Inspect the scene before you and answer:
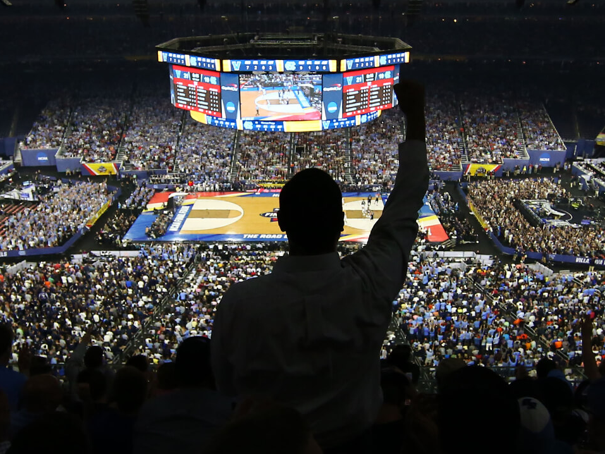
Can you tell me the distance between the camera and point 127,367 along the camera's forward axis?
4.61 meters

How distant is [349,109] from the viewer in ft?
93.5

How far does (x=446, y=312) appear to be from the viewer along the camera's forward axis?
17.2 m

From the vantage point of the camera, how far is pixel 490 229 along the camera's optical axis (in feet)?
89.8

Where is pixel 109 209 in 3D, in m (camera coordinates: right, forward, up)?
(-10.11, 32.00, 0.91)

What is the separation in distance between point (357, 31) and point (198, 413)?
165 feet

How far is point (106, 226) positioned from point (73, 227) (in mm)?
1658

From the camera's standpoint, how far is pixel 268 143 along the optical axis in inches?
1564

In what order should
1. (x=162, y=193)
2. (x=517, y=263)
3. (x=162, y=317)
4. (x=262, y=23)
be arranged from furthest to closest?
(x=262, y=23) > (x=162, y=193) > (x=517, y=263) > (x=162, y=317)

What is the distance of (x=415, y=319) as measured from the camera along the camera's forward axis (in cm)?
1664

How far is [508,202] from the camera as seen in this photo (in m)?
30.4

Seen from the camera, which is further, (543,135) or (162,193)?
(543,135)

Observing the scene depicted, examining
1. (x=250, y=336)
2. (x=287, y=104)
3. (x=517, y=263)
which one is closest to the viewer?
(x=250, y=336)

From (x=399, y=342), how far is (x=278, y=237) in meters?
13.6

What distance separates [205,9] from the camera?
48365mm

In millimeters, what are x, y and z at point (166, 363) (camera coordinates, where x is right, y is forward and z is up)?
(-977, 4379, -985)

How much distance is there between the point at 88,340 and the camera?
37.5ft

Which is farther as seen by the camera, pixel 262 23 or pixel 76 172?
pixel 262 23

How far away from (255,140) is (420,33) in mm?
18704

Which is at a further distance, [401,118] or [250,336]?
[401,118]

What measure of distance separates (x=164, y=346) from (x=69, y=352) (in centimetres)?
219

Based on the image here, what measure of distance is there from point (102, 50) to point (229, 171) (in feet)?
66.2

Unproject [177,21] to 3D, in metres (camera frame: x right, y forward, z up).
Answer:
(-10.04, 49.28, 16.59)
